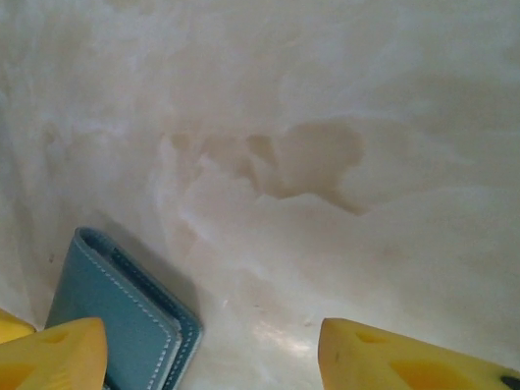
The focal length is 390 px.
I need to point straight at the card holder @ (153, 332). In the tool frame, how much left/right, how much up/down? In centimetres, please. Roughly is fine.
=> 2 centimetres left, 4 centimetres down
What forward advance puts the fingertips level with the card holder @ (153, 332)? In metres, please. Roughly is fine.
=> ~0.04 metres
